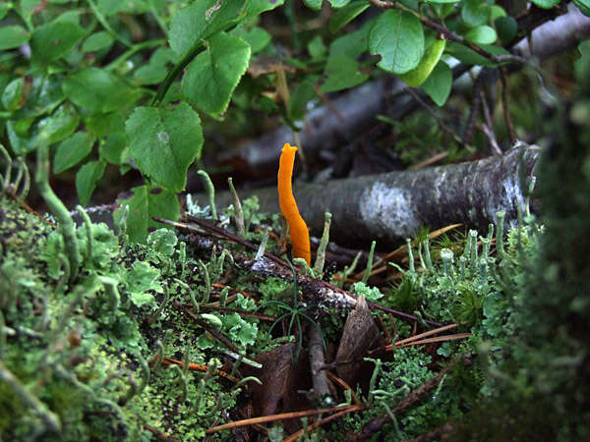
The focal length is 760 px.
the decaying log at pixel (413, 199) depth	11.6 in
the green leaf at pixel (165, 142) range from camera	9.7 in
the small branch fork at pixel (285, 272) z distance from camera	9.4 in
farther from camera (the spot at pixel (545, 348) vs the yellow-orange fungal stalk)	The yellow-orange fungal stalk
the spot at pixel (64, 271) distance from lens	8.0 in
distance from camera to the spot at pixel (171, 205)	10.2 in
